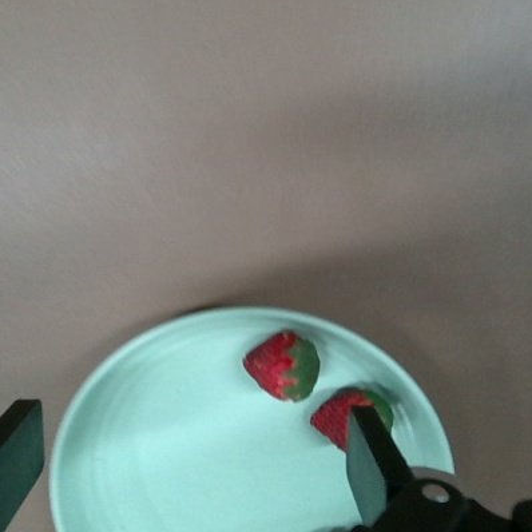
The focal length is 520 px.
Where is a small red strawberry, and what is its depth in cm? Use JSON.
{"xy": [282, 365], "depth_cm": 24.4}
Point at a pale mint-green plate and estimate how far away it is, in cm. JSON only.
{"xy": [178, 459], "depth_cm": 28.1}
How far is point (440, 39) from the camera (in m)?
0.241
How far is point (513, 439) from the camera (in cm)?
27.4
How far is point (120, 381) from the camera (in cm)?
26.6
